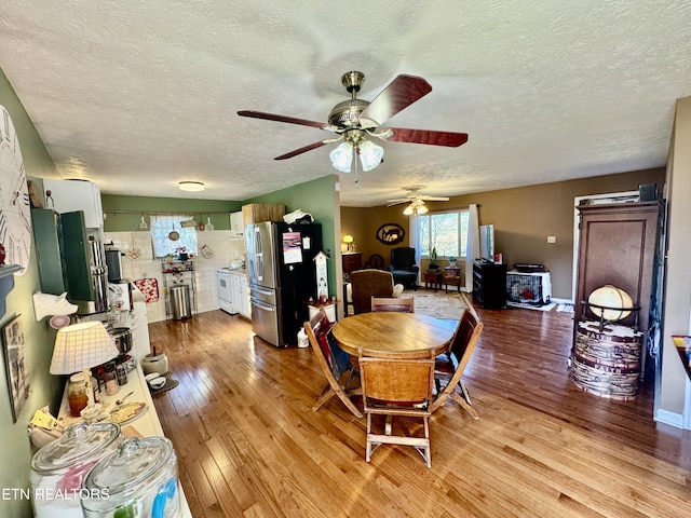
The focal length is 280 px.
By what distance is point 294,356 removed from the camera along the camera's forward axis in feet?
11.8

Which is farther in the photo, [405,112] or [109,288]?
[109,288]

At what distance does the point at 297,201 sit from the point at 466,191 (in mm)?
3815

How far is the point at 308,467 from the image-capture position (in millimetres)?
1834

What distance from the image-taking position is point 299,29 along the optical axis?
1.15m

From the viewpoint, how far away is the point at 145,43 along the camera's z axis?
1199mm

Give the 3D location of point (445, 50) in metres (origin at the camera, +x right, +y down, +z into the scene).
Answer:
(0.47, -0.99, 1.32)

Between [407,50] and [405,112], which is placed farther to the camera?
[405,112]

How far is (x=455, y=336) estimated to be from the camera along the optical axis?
221cm

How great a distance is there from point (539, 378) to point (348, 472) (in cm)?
219

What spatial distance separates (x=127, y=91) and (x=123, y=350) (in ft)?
6.48

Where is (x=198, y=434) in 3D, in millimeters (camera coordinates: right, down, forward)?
(-1165, 1386, 2203)

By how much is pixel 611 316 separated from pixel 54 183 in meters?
4.74

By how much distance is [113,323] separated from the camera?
261cm

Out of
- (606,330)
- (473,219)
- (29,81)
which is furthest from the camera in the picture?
(473,219)

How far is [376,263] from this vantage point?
8.63 metres

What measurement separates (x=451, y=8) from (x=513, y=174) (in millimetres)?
3963

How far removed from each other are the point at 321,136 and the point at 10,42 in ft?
5.63

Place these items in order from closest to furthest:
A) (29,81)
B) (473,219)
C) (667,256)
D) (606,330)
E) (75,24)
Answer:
(75,24), (29,81), (667,256), (606,330), (473,219)

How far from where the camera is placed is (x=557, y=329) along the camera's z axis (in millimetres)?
4117

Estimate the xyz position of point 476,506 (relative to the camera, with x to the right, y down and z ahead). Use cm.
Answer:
(72, 136, 154)

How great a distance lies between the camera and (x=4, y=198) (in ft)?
3.34

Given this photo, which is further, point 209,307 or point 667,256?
point 209,307
